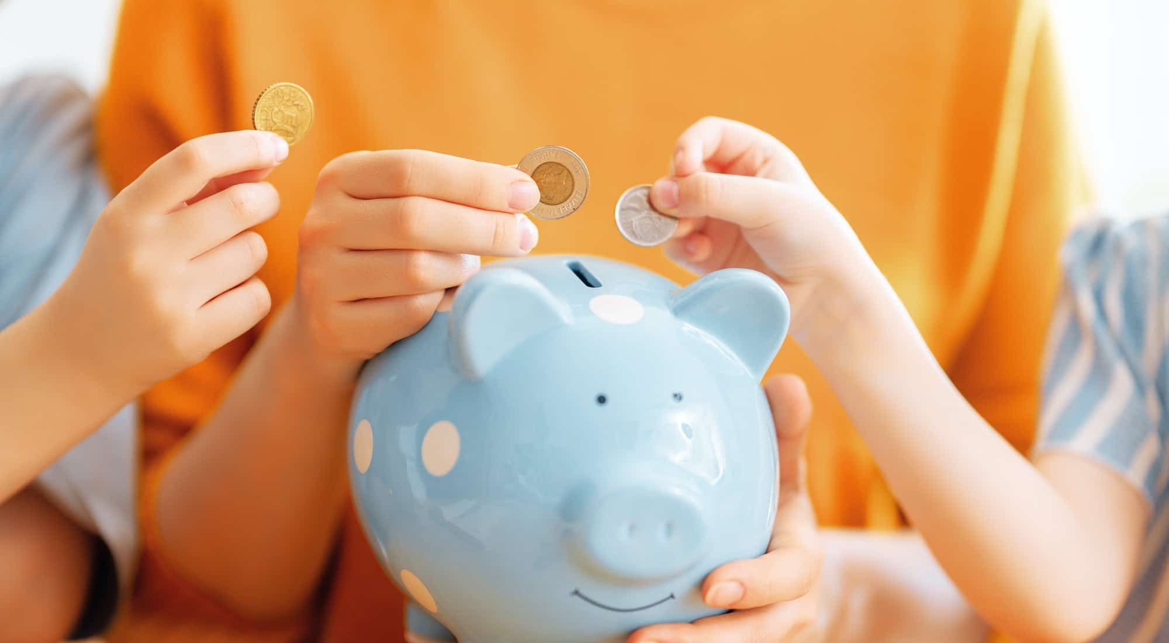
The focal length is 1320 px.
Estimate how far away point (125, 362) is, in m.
0.461
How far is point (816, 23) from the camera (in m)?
0.633
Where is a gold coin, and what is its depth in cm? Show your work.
Location: (556, 180)
Edges: (546, 146), (567, 215)
Size in the image = √((567 − 546)² + (215 − 146)²) = 72 px
Actual size ≈ 2.5 cm
Depth = focal length × actual size ÷ size in the image = 1320 × 2.5 ÷ 72 = 45.8 cm
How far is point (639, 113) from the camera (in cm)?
62.5
